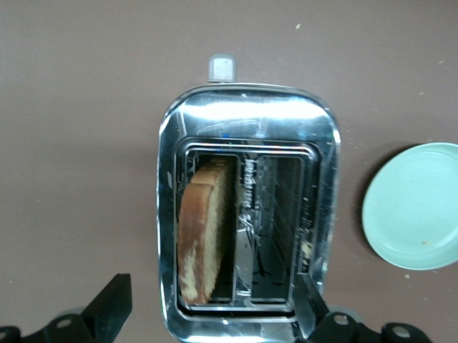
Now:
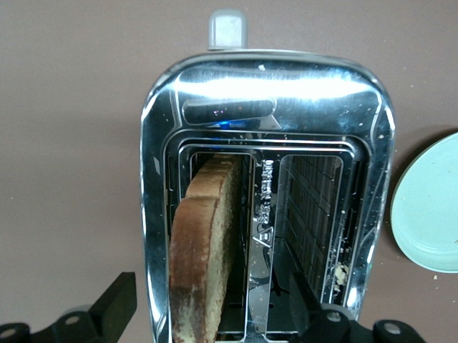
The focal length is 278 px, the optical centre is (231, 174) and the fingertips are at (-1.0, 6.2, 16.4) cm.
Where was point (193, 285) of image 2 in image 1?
[195, 240]
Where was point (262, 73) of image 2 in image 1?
[244, 99]
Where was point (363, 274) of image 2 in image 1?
[323, 248]
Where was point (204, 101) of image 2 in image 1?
[204, 118]
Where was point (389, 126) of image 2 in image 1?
[334, 136]
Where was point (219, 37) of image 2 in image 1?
[216, 73]
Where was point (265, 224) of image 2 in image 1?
[248, 207]
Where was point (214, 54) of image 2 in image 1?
[211, 86]
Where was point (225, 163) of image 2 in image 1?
[219, 164]
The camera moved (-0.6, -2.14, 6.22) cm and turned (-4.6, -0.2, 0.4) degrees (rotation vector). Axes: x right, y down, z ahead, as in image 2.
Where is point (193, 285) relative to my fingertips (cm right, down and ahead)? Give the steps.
Same point in image 1: (195, 240)
Lens distortion: small
Without the rotation = (195, 240) rotated by (4.6, 0.2, -0.4) degrees = (197, 217)
Parallax in y = 217 - 285 = -68 px
Pixels from centre = 217 - 174 = 43 px
Depth = (focal length * move down - pixels from centre * move ahead) / parallax = (278 * (-2.14) - 43 * 6.22) / (-68) = (-594.92 - 267.46) / (-68) = -862.38 / (-68) = 12.7 cm
Right of the camera = (x - centre x) * depth / focal length = (193 - 231) * 12.7 / 278 = -1.7 cm
Down from the camera = (y - centre y) * depth / focal length = (285 - 174) * 12.7 / 278 = 5.1 cm
Offset = (right, down, depth) - fingertips = (-1.7, 5.1, 12.7) - (-1.0, 6.2, 16.4) = (-0.7, -1.1, -3.7) cm
Between the fingers? maybe
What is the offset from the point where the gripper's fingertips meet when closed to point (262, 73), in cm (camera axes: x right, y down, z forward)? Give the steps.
Same point in image 1: (244, 99)
Lens distortion: small
Without the rotation = (244, 99) rotated by (4.6, 0.2, -0.4) degrees = (245, 74)
Parallax in x = 245 - 262 = -17 px
Pixels from centre = 245 - 231 = 14 px
Depth = (focal length * move right - pixels from centre * move ahead) / parallax = (278 * (-0.6) - 14 * 6.22) / (-17) = (-166.8 - 87.08) / (-17) = -253.88 / (-17) = 14.9 cm
Right of the camera = (x - centre x) * depth / focal length = (262 - 231) * 14.9 / 278 = 1.7 cm
Down from the camera = (y - centre y) * depth / focal length = (73 - 174) * 14.9 / 278 = -5.4 cm
Offset = (right, down, depth) - fingertips = (1.7, -5.4, 14.9) - (-1.0, 6.2, 16.4) = (2.7, -11.6, -1.5) cm
Between the fingers? no
